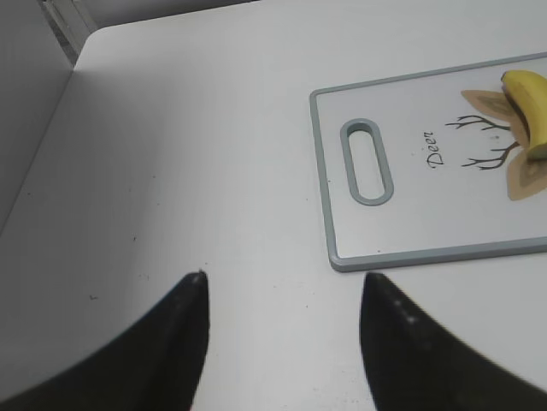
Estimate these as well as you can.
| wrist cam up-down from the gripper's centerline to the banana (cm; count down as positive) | -2.7 |
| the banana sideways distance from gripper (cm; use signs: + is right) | 23.0 |
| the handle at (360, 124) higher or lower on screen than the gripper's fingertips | higher |
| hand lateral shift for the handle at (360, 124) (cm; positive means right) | 8.3 |
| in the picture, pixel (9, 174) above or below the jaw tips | above |
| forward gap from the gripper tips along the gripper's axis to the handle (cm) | 33.5 |
